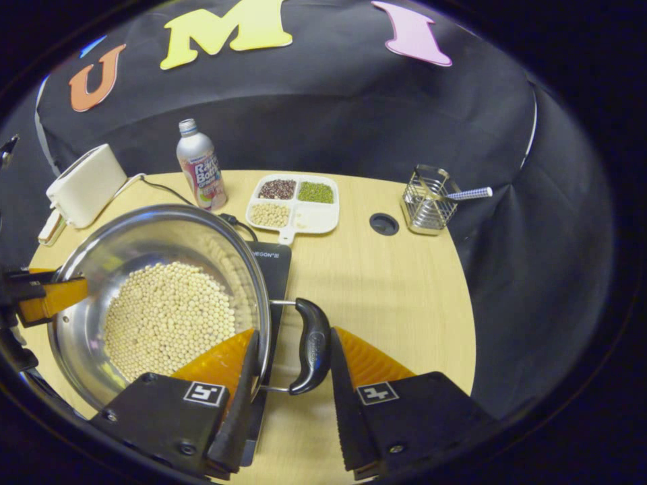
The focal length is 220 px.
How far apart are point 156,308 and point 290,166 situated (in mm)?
516

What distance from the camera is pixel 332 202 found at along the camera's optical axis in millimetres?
384

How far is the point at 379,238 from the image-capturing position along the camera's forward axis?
348mm

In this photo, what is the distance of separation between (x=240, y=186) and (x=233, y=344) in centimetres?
39.9

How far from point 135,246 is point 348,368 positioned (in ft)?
0.85

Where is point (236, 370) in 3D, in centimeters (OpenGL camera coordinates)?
(-3.8, -6.9, -7.9)

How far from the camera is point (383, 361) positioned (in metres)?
0.09

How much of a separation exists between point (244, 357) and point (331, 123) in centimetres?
54.3

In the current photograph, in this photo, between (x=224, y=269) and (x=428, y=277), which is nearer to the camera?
(x=224, y=269)

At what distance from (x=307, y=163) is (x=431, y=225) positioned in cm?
37.6

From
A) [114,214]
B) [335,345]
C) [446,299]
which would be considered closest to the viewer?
[335,345]

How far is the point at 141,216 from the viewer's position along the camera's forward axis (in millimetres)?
174

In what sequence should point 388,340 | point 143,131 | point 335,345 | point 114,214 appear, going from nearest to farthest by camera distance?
1. point 335,345
2. point 388,340
3. point 114,214
4. point 143,131

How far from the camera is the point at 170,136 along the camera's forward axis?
1.485 ft

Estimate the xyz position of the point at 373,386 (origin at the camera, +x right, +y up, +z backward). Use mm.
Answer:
(23, -64, -67)

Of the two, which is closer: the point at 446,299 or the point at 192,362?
the point at 192,362

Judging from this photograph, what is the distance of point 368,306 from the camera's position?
26.8cm

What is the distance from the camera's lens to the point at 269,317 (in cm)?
12.9

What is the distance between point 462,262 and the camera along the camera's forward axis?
73.6cm

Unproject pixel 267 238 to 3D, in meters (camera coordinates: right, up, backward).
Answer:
(-0.086, 0.007, -0.330)

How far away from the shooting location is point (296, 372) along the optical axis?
7.79 inches

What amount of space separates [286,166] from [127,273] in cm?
49.7

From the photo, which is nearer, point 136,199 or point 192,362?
point 192,362
